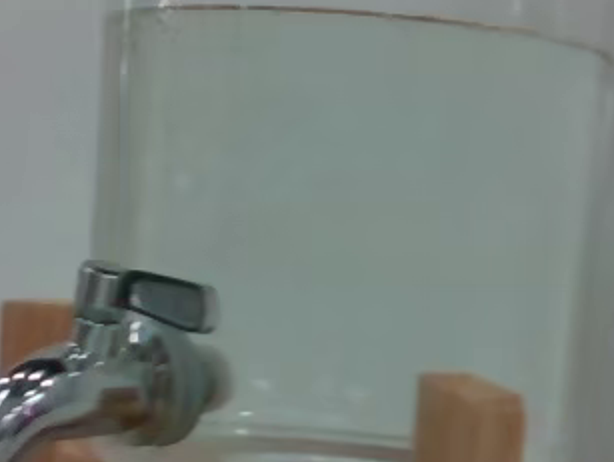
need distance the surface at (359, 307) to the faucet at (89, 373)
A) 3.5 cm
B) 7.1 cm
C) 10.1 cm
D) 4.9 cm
B)
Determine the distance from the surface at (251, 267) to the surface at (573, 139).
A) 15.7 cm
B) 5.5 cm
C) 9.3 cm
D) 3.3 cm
C)
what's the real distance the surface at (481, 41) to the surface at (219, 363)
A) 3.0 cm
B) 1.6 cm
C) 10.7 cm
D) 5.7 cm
C)
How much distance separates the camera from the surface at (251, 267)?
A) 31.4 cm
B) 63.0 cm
A)
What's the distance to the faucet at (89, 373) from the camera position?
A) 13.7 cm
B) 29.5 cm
B)
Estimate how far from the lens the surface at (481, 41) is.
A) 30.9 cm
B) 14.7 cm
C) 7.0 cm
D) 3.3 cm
A)
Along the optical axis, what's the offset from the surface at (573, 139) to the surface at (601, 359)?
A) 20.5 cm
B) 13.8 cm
B)
